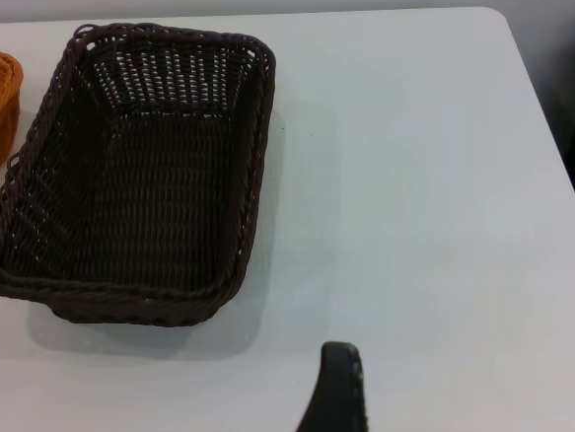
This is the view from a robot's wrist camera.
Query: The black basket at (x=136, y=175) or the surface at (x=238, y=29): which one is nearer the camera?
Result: black basket at (x=136, y=175)
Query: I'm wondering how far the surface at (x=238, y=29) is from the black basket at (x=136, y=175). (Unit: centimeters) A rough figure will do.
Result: 24
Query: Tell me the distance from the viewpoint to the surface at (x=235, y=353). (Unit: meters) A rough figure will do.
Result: 0.49
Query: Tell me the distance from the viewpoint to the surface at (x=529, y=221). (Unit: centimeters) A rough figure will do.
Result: 56
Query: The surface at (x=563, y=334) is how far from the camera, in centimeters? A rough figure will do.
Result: 50
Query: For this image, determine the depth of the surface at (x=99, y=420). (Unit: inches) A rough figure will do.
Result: 18
